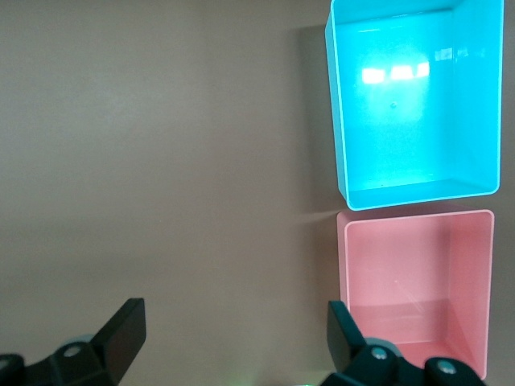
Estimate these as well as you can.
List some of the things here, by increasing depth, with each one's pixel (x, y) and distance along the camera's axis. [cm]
1. blue plastic bin: [415, 85], 55.1 cm
2. pink plastic bin: [417, 278], 61.3 cm

